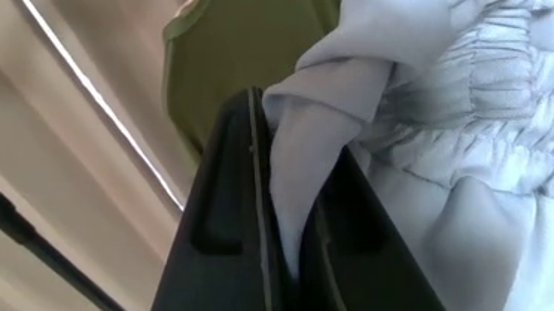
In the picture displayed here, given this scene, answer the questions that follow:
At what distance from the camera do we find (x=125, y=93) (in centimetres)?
78.1

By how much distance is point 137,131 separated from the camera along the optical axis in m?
0.842

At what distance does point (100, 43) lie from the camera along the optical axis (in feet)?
2.254

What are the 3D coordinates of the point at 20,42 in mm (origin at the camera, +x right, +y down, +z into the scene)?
(-367, -161, 644)

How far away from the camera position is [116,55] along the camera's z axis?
2.348 ft

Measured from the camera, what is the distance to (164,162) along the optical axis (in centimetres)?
91.4

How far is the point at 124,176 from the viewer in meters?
0.898

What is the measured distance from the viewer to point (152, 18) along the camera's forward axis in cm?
70.0

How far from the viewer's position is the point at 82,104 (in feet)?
2.481

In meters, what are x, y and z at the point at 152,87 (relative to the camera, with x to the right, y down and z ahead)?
(-0.212, -0.116, 0.792)

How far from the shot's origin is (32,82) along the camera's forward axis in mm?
692

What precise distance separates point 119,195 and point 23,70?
1.098ft

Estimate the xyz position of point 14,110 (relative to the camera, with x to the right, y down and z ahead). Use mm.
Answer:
(-409, -69, 708)
